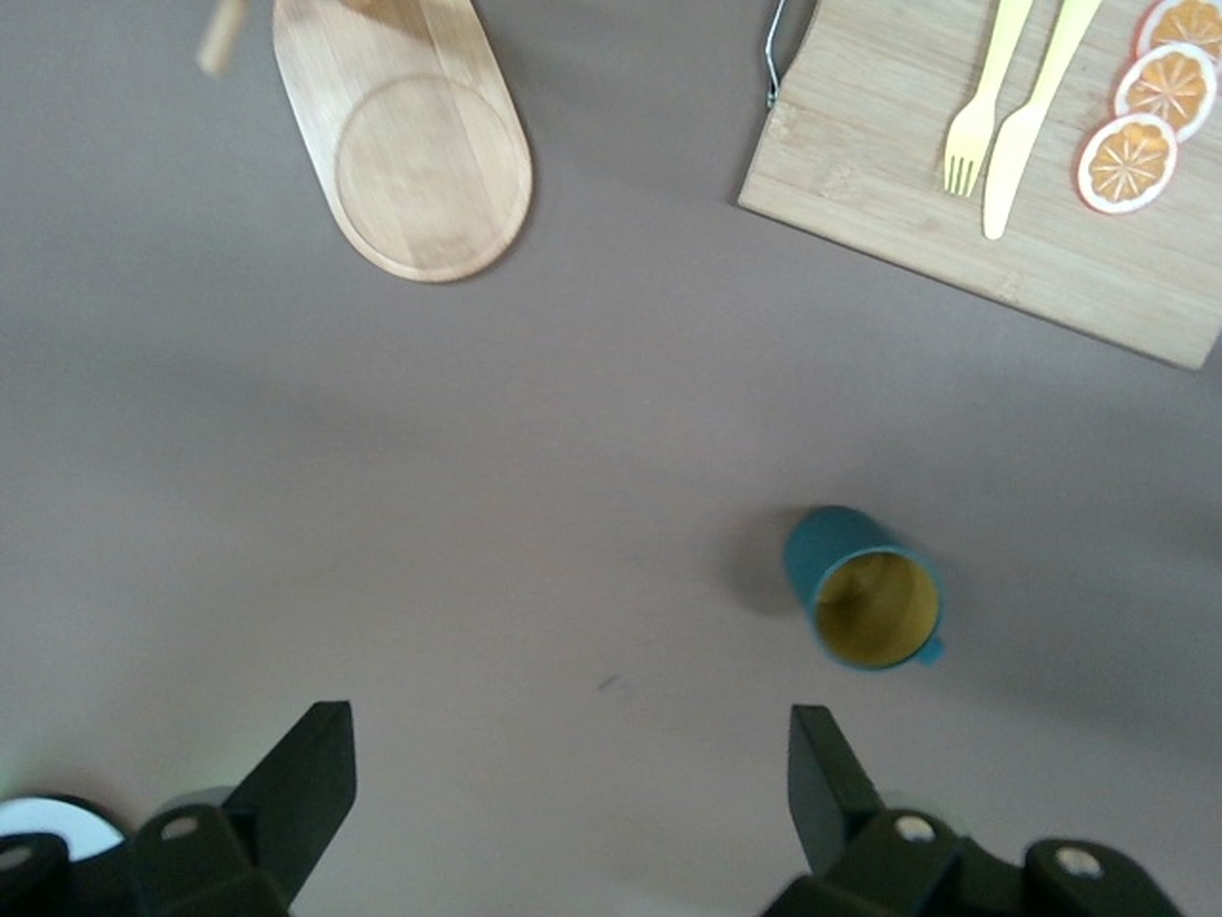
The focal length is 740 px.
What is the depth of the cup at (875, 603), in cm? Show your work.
Physical span ≈ 11.5 cm
Opposite edges: (829, 506), (903, 661)
Span in the image = √((903 − 829)² + (661 − 506)²) = 172 px
Depth = focal length × physical span / span in the image = 740 × 11.5 / 172 = 49.5 cm
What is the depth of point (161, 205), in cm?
49.9
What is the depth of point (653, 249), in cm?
49.7
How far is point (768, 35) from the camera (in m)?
0.464
